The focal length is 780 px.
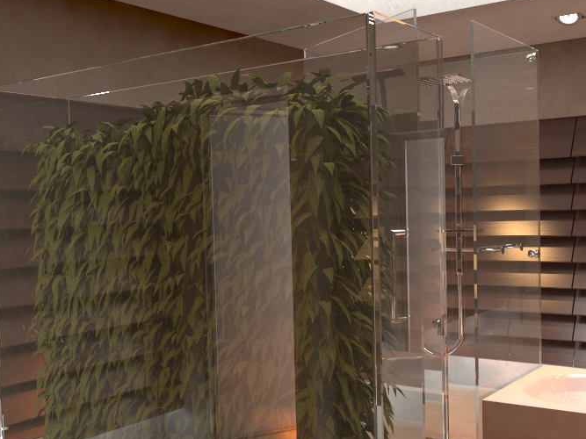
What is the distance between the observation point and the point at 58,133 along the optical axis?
7.63 ft

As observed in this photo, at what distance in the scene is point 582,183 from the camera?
225 inches

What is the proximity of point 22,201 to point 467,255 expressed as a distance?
2.78 metres

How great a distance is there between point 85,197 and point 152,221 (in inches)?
11.0

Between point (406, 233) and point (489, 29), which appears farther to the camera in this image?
point (489, 29)

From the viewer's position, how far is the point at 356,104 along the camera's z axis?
1.74 meters

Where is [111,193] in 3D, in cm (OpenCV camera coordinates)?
(-52, -7, 220)

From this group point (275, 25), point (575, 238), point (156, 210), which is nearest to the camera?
point (156, 210)

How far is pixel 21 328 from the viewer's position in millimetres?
2460

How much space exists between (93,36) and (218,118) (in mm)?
2582

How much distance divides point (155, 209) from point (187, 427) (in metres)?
0.59

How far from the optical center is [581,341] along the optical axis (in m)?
5.63

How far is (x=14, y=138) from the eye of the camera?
8.04 feet

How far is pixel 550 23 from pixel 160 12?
2411 millimetres

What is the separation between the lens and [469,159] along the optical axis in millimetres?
4479

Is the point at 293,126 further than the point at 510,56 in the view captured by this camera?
No

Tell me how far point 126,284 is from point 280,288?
0.54 m

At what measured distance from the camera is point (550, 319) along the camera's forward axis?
19.1ft

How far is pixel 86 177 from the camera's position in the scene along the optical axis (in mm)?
2260

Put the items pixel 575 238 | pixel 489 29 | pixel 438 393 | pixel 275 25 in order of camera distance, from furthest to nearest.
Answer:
pixel 575 238 > pixel 275 25 > pixel 489 29 > pixel 438 393

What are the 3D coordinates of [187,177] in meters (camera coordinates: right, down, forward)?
(-0.28, -0.11, 2.03)

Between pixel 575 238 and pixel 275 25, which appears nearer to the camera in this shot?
pixel 275 25

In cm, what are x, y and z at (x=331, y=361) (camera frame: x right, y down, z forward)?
(9, 33, 179)
